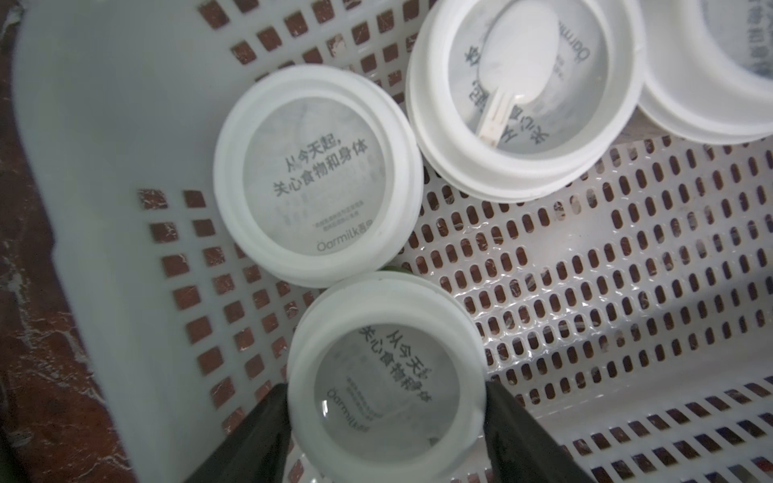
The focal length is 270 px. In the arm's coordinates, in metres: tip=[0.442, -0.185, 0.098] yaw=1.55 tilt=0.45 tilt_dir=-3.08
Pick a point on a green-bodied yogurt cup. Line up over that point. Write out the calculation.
Green-bodied yogurt cup: at (376, 334)
Spot straight below the gripper: (386, 393)
Offset right in the picture ~ -0.002 m
Offset up in the picture ~ 0.022 m
Picture right, in the arm's axes = (cos(yaw), sin(yaw)) = (cos(1.55), sin(1.55)) = (0.021, 1.000)
Picture up, in the arm's axes = (-sin(yaw), cos(yaw)) = (-1.000, 0.021)
Move = offset right * picture right + offset up * picture up = -0.002 * (0.021, 1.000) + 0.022 * (-1.000, 0.021) = (-0.022, -0.002) m
Goal = tip + move = (0.442, -0.185) + (-0.022, -0.002) = (0.420, -0.187) m
Distance to move = sqrt((-0.022)**2 + (-0.002)**2) = 0.022 m
Already lined up (within 0.02 m)? 0.022 >= 0.02, so no
